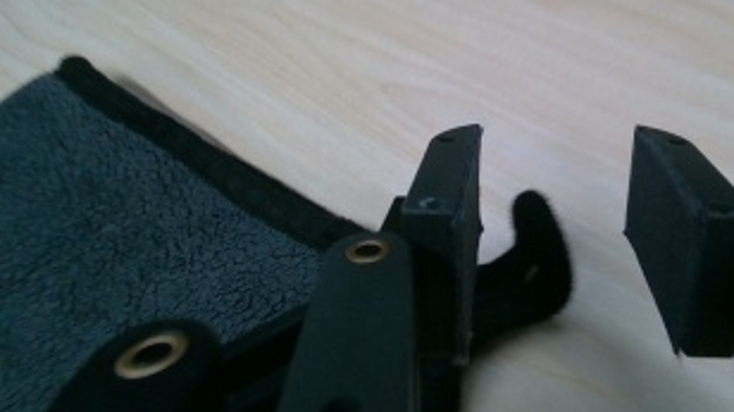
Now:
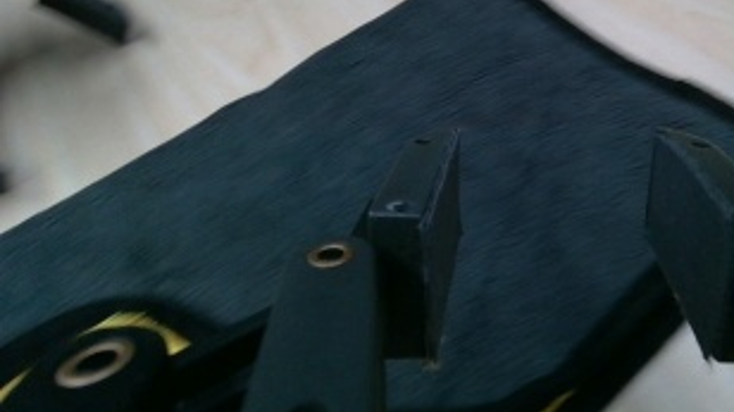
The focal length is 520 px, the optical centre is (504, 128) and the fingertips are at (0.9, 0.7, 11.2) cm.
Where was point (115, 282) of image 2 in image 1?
out of view
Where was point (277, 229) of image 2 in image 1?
out of view
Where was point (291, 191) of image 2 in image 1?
out of view
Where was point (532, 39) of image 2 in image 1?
[130, 184]
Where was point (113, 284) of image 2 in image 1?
out of view
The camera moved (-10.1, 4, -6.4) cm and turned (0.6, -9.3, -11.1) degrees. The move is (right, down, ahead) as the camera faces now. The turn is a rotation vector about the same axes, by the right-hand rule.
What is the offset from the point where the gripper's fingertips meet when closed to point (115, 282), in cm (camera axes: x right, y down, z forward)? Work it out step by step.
In image 1: out of view, so can't triangulate
Estimated depth ≈ 18.2 cm
Right of the camera ≈ -13.8 cm
Down from the camera ≈ 5.5 cm
Offset = (right, down, depth) − fingertips = (-13.8, 5.5, 18.2) − (0.9, 0.7, 11.2) = (-14.7, 4.8, 7.0) cm
Between the fingers? no
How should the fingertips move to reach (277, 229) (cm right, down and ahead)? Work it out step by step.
In image 1: out of view, so can't triangulate
Estimated depth ≈ 19.3 cm
Right of the camera = (x − centre x) × depth / focal length = (277 − 504) × 19.3 / 520 = -8.4 cm
Down from the camera = (y − centre y) × depth / focal length = (229 − 128) × 19.3 / 520 = 3.7 cm
Offset = (right, down, depth) − fingertips = (-8.4, 3.7, 19.3) − (0.9, 0.7, 11.2) = (-9.3, 3.0, 8.1) cm
Between the fingers? no
